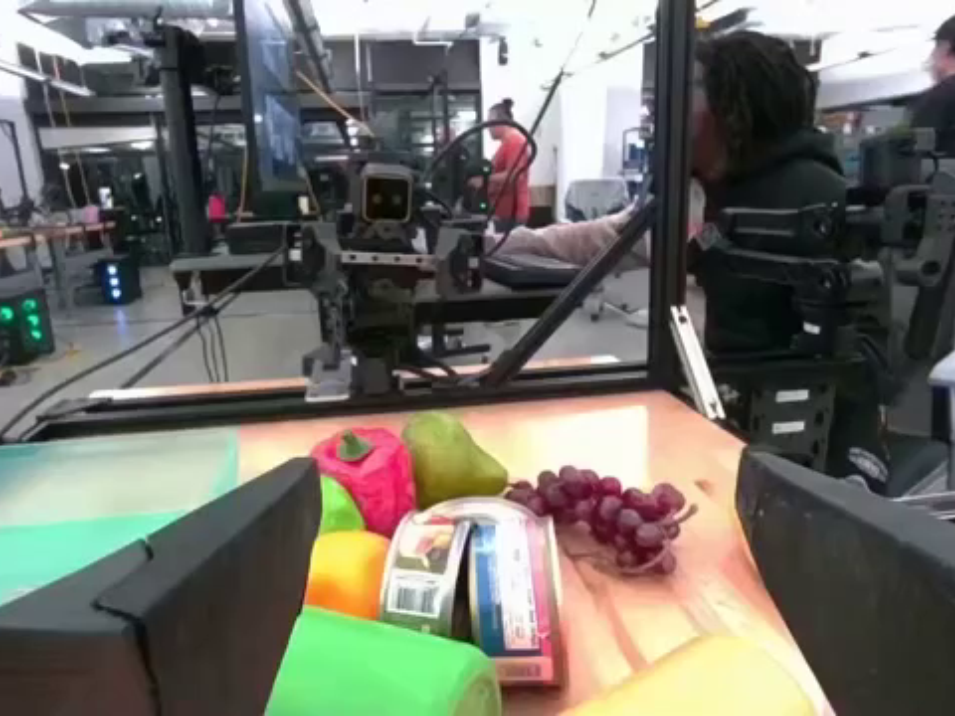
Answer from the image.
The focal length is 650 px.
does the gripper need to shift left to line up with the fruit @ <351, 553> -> yes
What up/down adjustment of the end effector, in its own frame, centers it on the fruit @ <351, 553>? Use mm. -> down by 160 mm
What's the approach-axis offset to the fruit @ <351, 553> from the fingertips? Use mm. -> about 196 mm
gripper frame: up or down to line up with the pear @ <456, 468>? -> down
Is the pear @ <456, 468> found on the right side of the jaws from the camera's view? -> no
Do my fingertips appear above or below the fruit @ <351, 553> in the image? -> above
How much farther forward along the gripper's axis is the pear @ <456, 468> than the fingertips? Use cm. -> about 34.6 cm
